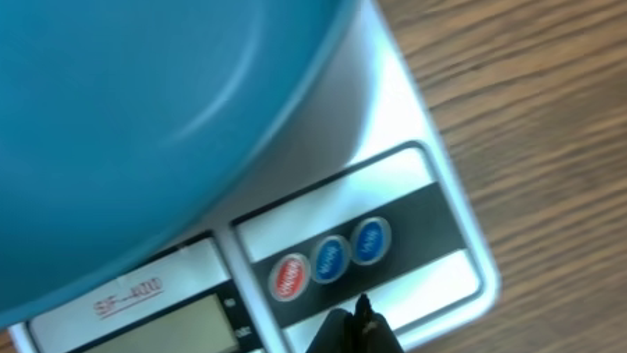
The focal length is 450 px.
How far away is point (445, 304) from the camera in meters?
0.144

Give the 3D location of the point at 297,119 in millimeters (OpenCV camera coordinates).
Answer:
(-5, -19, 151)

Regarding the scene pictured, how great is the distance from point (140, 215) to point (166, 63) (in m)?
0.047

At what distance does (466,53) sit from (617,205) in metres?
0.079

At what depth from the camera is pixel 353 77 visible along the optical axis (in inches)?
5.95

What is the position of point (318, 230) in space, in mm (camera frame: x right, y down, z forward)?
(2, 18, 148)

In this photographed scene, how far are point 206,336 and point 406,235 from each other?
0.072 metres

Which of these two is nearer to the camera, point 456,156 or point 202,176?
point 202,176

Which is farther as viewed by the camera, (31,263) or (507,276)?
(507,276)

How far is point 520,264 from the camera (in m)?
0.156

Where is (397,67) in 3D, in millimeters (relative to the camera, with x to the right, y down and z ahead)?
(29, -37, 151)

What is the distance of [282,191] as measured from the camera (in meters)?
0.150

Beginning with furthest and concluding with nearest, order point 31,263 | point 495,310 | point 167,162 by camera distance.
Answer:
point 495,310 > point 167,162 > point 31,263

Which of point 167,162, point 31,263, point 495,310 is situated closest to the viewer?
point 31,263

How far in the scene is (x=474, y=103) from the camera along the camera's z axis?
0.542 feet

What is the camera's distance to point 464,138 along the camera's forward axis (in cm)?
16.4

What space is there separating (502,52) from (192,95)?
114mm

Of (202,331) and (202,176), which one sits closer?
(202,176)

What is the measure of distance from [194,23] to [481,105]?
0.340 feet

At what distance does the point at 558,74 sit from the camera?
0.532 feet

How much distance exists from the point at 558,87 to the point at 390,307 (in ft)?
0.337

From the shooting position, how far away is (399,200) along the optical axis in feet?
0.478

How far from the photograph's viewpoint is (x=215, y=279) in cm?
15.0
